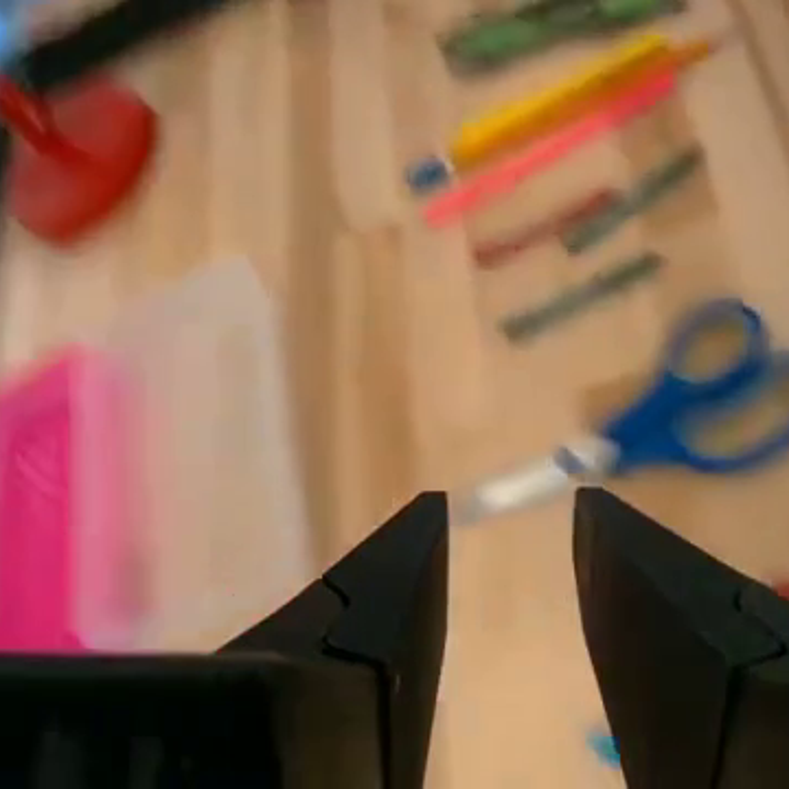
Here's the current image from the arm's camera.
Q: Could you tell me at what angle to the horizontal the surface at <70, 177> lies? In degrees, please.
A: approximately 4 degrees
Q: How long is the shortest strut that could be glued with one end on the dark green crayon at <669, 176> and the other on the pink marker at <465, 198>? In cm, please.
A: approximately 4.2 cm
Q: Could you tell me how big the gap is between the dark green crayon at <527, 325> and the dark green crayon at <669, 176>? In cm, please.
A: approximately 2.0 cm
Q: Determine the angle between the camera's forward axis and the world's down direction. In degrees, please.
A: approximately 36 degrees
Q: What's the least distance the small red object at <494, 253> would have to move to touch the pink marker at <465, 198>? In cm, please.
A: approximately 3.0 cm
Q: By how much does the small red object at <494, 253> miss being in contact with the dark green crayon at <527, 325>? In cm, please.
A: approximately 3.7 cm
